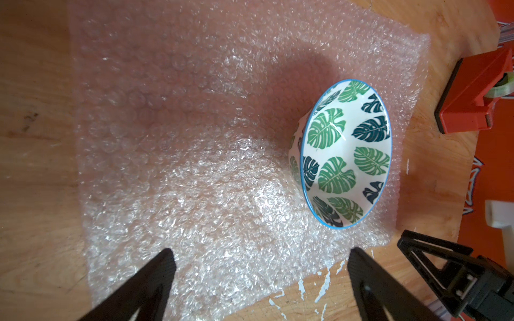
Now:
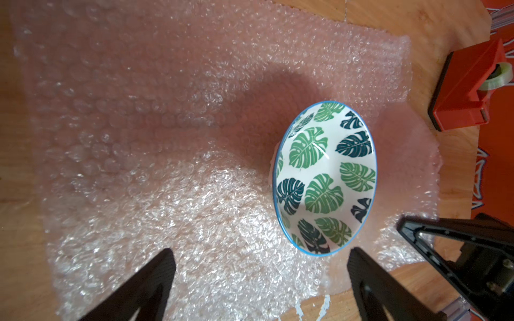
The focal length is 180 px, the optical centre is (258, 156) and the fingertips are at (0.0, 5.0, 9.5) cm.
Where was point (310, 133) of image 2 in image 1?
[329, 115]
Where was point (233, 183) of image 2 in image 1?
[254, 153]
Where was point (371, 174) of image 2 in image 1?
[385, 159]
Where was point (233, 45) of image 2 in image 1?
[268, 15]
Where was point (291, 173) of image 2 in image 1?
[308, 151]
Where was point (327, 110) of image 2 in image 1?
[353, 90]
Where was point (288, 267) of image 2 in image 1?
[297, 242]
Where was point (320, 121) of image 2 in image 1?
[342, 102]
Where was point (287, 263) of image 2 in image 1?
[296, 238]
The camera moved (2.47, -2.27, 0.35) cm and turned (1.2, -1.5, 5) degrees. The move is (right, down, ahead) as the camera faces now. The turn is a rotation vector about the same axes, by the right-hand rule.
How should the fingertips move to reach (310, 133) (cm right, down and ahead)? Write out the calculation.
Match in image 1: (329, 115)
Lens distortion: small
Corrected for the turn = (329, 115) rotated by (-1.2, 1.5, -5) degrees = (330, 112)
Parallax in y = 112 - 133 = -21 px
Pixels from centre = 112 - 156 = -44 px
Depth = (focal length · move down - pixels from centre · move ahead) / parallax = (180 · (-2.27) - (-44) · 0.35) / (-21) = (-408.6 - (-15.4)) / (-21) = -393.2 / (-21) = 18.7 cm
Right of the camera ≈ 5.4 cm
Down from the camera ≈ -2.2 cm
Offset = (right, down, depth) - fingertips = (5.4, -2.2, 18.7) - (0.0, 5.0, 9.5) = (5.4, -7.2, 9.2) cm
Between the fingers? no
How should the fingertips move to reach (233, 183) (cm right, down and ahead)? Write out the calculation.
Match in image 1: (254, 153)
Lens distortion: small
Corrected for the turn = (254, 153) rotated by (-1.2, 1.5, -5) degrees = (259, 157)
Parallax in x = 259 - 233 = 26 px
Pixels from centre = 259 - 258 = 1 px
Depth = (focal length · move right - pixels from centre · move ahead) / parallax = (180 · 2.47 - 1 · 0.35) / 26 = (444.6 - 0.35) / 26 = 444.25 / 26 = 17.1 cm
Right of the camera ≈ -2.3 cm
Down from the camera ≈ 2.4 cm
Offset = (right, down, depth) - fingertips = (-2.3, 2.4, 17.1) - (0.0, 5.0, 9.5) = (-2.3, -2.6, 7.6) cm
Between the fingers? no
